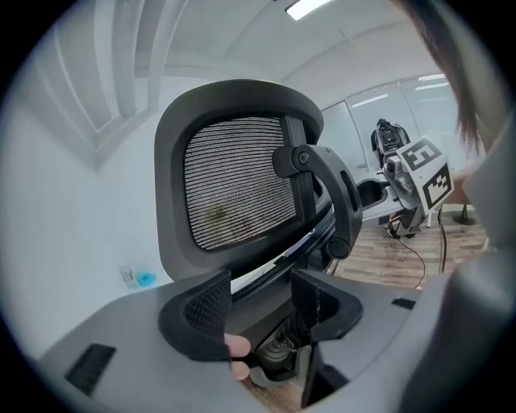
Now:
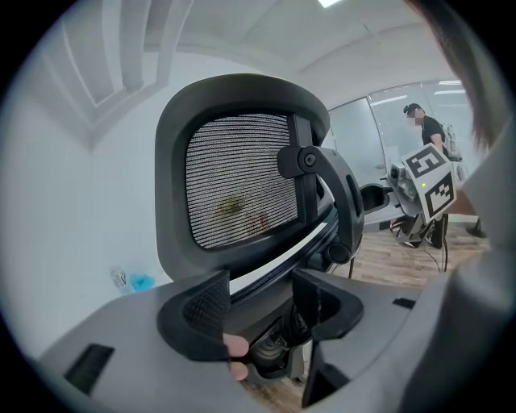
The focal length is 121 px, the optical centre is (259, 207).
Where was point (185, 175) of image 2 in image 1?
moved
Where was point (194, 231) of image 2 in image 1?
moved
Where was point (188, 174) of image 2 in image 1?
moved
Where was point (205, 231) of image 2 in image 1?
moved
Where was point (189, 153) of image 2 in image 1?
moved
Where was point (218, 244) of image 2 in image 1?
moved
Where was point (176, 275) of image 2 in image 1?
on the gripper
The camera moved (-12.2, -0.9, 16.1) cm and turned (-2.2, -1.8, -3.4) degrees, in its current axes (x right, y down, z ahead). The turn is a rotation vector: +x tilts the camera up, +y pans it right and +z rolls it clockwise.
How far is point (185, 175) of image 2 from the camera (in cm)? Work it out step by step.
Same point in image 1: it moved, so can't triangulate
Estimated depth ≈ 8.4 cm
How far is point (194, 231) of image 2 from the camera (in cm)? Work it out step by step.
Same point in image 1: it moved, so can't triangulate
Estimated depth ≈ 8.9 cm
